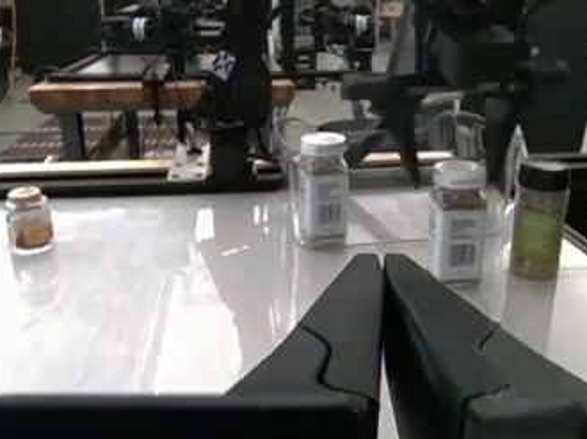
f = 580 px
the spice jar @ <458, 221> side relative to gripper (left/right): Right
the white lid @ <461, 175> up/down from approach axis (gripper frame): Down by 0.109m
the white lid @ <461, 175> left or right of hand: Right
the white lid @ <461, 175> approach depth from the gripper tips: 0.377m
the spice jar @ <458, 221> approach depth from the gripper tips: 0.372m
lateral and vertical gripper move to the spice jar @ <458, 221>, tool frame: Right by 0.099m and down by 0.151m
